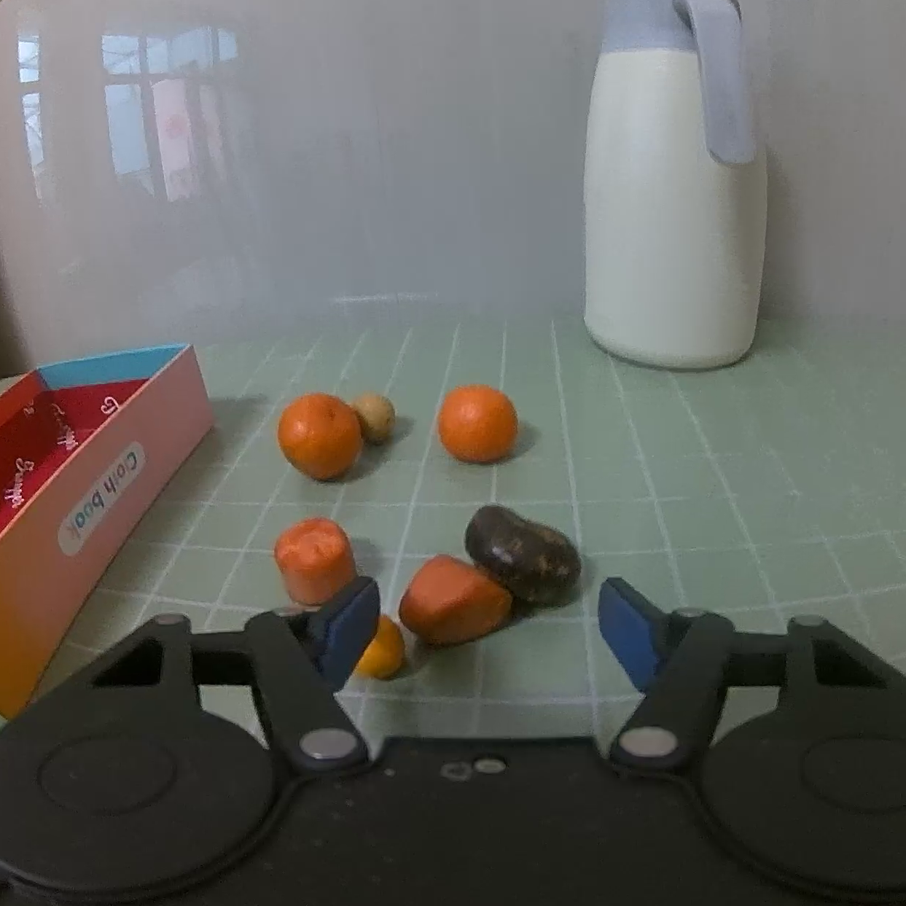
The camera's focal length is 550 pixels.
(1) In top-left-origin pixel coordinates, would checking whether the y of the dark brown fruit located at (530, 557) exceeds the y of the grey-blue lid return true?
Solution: yes
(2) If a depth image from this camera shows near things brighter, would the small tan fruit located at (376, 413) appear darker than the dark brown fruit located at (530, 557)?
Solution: yes
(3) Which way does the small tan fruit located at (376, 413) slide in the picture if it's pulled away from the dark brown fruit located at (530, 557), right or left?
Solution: left
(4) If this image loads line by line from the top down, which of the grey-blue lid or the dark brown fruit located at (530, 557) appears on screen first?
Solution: the grey-blue lid
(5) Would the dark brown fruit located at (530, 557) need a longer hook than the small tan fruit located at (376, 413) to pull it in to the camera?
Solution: no
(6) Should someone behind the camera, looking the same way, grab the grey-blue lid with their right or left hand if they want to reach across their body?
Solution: left
